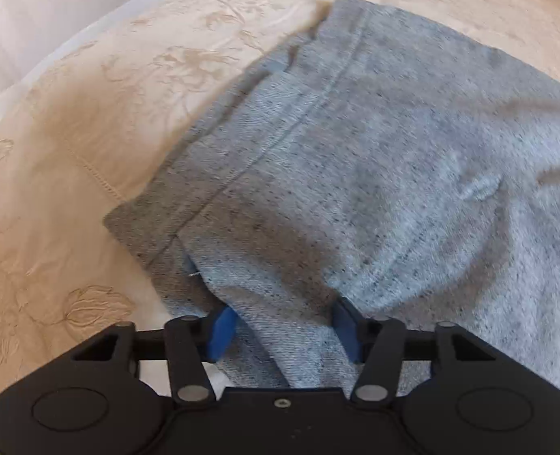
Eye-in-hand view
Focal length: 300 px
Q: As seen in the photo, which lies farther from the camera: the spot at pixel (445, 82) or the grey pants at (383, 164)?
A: The spot at pixel (445, 82)
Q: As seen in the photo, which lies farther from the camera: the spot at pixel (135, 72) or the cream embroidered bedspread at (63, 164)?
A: The spot at pixel (135, 72)
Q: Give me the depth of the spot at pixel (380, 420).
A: 5.0 cm
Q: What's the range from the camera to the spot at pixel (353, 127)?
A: 16.1 cm
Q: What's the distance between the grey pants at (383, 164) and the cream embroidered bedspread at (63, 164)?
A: 22.0 cm
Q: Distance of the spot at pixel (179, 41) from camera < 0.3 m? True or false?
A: True
